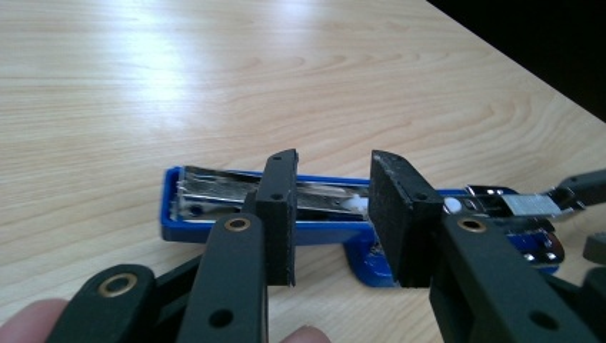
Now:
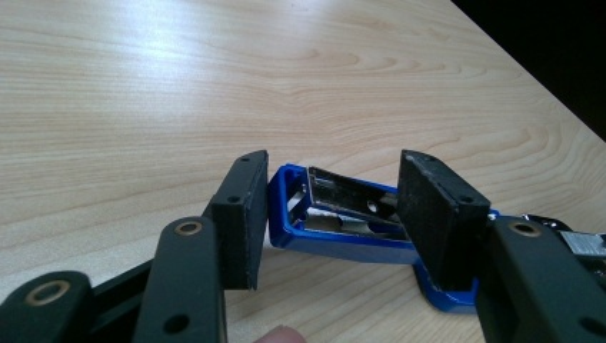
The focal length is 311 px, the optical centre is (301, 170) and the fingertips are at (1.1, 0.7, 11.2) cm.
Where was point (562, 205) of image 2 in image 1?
[524, 174]
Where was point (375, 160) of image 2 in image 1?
[312, 153]
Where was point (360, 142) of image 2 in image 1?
[297, 137]
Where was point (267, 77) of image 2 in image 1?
[204, 90]
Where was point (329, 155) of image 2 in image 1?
[262, 153]
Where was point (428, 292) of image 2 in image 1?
[357, 269]
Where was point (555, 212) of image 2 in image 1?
[514, 182]
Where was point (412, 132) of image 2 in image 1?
[356, 122]
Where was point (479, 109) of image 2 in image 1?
[436, 92]
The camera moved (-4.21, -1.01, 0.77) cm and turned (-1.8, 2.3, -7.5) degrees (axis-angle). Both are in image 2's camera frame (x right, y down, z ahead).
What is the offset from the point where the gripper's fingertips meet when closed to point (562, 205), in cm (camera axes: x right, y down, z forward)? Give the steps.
In image 1: (524, 174)
Lens distortion: small
Without the rotation = (524, 174) rotated by (1.8, -2.3, 7.5) degrees = (504, 192)
Shift in x = 504 - 562 = -58 px
Pixels from centre = 504 - 301 = 203 px
Depth = (focal length * move right - pixels from centre * move ahead) / shift = (311 * (-4.21) - 203 * 0.77) / (-58) = (-1309.31 - 156.31) / (-58) = -1465.62 / (-58) = 25.3 cm
Right of the camera ≈ 21.5 cm
Down from the camera ≈ 2.8 cm
From the fingertips = (right, down, depth) - fingertips = (21.5, 2.8, 25.3) - (1.1, 0.7, 11.2) = (20.4, 2.1, 14.1) cm
Between the fingers? no
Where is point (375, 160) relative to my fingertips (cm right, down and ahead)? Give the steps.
In image 1: (312, 153)
Lens distortion: small
Without the rotation = (312, 153) rotated by (1.8, -2.3, 7.5) degrees = (302, 144)
Shift in x = 302 - 375 = -73 px
Pixels from centre = 302 - 301 = 1 px
Depth = (focal length * move right - pixels from centre * move ahead) / shift = (311 * (-4.21) - 1 * 0.77) / (-73) = (-1309.31 - 0.77) / (-73) = -1310.08 / (-73) = 17.9 cm
Right of the camera = (x - centre x) * depth / focal length = (375 - 301) * 17.9 / 311 = 4.3 cm
Down from the camera = (y - centre y) * depth / focal length = (160 - 170) * 17.9 / 311 = -0.6 cm
From the fingertips = (right, down, depth) - fingertips = (4.3, -0.6, 17.9) - (1.1, 0.7, 11.2) = (3.2, -1.3, 6.7) cm
Between the fingers? no
